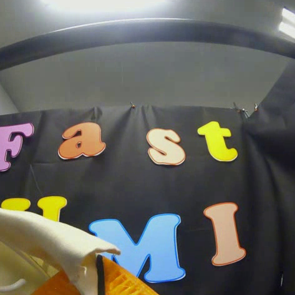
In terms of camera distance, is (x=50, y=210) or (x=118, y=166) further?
(x=118, y=166)

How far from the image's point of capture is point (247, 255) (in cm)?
59.6

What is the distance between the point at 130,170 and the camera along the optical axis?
82.5 centimetres

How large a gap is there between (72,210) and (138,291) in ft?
2.21

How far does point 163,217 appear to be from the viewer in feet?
2.26

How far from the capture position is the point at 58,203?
0.68 metres

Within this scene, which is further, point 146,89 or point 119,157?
point 146,89

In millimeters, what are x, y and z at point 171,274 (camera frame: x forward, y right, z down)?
(544, 110, 469)

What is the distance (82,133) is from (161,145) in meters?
0.40

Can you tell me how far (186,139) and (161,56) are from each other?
155.3 cm

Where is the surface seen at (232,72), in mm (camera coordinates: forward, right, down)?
(2219, 1133, -1091)

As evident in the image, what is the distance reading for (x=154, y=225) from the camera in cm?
66.5

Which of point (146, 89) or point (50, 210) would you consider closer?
point (50, 210)

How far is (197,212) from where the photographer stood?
71.2cm

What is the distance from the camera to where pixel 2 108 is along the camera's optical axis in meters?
2.04

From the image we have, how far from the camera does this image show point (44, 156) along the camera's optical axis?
84.0cm

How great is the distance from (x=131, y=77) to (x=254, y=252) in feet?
7.45

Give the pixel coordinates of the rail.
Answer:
(132, 32)
